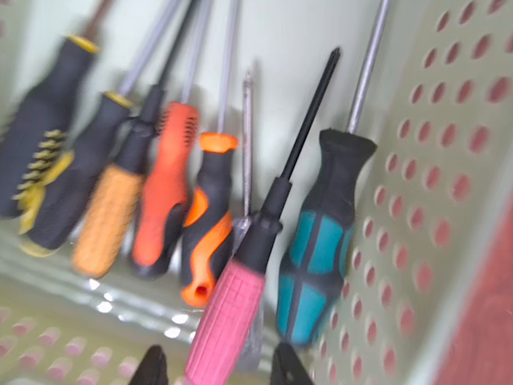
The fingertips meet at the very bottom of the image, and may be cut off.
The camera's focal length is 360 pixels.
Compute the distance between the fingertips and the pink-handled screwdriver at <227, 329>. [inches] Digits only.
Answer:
2.7
